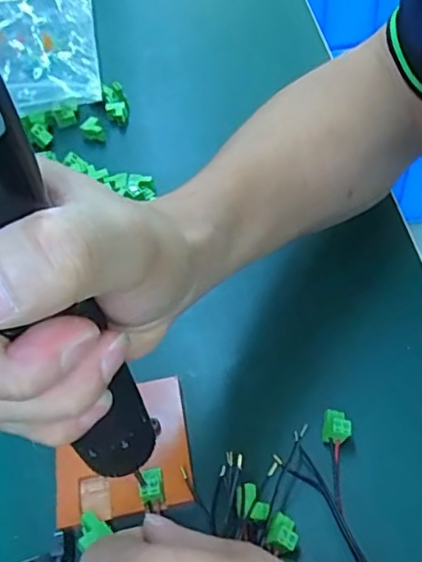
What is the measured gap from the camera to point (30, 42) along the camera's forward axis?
526 mm

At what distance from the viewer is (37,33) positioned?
20.85 inches

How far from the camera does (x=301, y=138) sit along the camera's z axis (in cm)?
31.3

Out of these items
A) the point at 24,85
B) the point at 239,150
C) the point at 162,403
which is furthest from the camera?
the point at 24,85

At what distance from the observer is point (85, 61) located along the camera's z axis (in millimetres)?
526

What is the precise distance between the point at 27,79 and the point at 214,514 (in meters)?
0.37

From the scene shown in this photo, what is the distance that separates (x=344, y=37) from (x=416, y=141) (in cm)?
109.0

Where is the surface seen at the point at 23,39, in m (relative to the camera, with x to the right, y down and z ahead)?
(-0.150, -0.193, 0.526)

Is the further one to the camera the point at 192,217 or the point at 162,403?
the point at 162,403

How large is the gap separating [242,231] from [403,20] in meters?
0.17

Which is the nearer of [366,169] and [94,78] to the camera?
[366,169]

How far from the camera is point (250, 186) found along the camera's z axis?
28.1 cm

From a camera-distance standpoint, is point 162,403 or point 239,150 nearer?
point 239,150

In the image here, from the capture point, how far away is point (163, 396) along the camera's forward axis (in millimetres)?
335

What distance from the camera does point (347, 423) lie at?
31.2cm

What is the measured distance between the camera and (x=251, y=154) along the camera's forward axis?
295 mm

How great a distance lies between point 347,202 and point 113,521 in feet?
0.70

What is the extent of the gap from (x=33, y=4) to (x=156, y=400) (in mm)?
381

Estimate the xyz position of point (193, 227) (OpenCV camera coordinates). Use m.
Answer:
(-0.006, -0.020, 0.240)

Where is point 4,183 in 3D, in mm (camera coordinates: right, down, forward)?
(-53, -24, 163)

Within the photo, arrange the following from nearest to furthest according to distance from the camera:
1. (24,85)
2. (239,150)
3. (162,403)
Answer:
(239,150) → (162,403) → (24,85)

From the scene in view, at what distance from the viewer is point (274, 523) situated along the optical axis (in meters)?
0.29

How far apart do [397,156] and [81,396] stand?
0.25m
